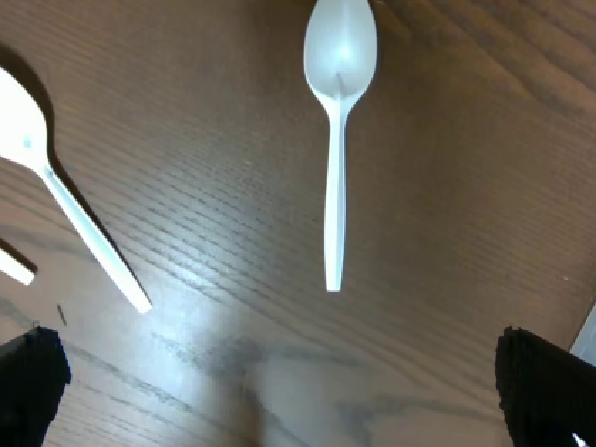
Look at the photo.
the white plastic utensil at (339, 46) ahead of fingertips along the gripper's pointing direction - 0.175m
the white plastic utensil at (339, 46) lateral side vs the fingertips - right
